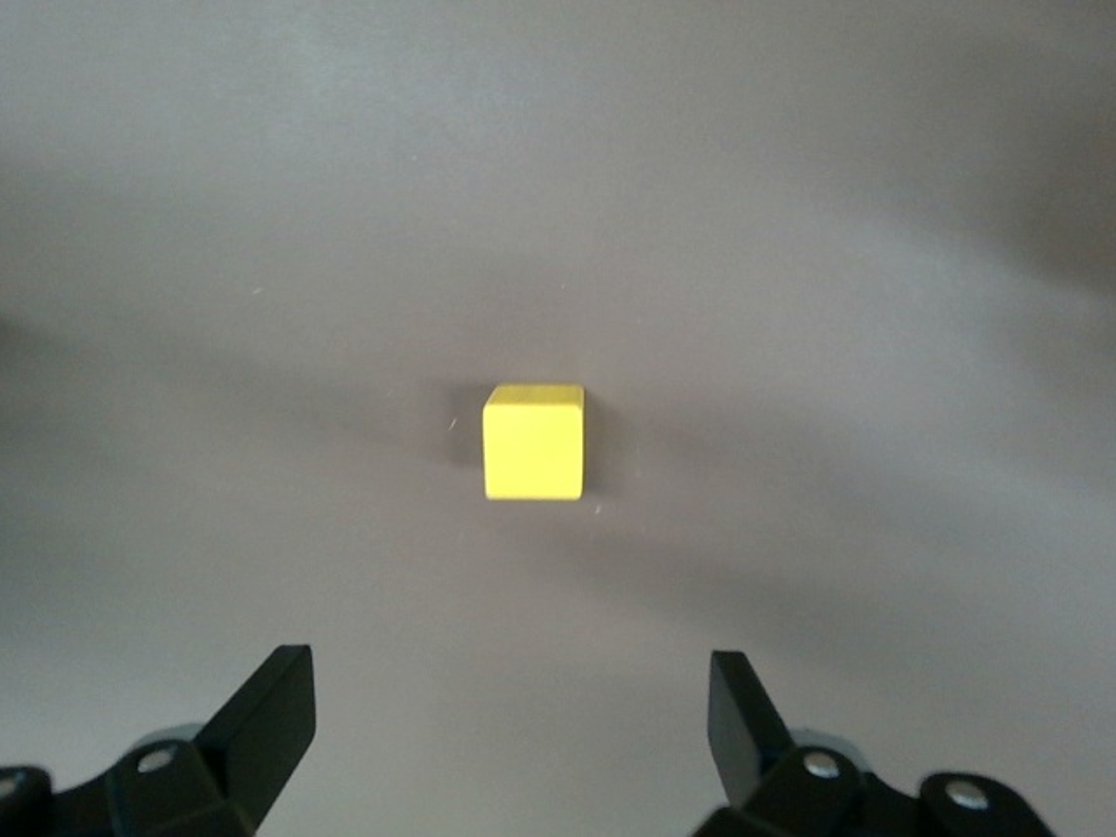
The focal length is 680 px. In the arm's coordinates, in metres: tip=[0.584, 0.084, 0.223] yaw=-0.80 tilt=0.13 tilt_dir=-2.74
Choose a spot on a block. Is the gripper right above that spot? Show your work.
Block: at (532, 422)
Going straight down, the gripper lands at: (553, 457)
Error right in the picture: about -0.009 m
Error up in the picture: about 0.018 m
Picture right, in the arm's axes = (cos(yaw), sin(yaw)) = (cos(-0.80), sin(-0.80)) = (0.697, -0.717)
Picture up, in the arm's axes = (-sin(yaw), cos(yaw)) = (0.717, 0.697)
Move = error right * picture right + error up * picture up = -0.009 * (0.697, -0.717) + 0.018 * (0.717, 0.697) = (0.007, 0.019) m
Goal = tip + move = (0.584, 0.084) + (0.007, 0.019) = (0.591, 0.103) m
Length of the move = sqrt(0.007^2 + 0.019^2) = 0.02025 m
Lined up (within 0.02 m)? 0.02025 >= 0.02, so no
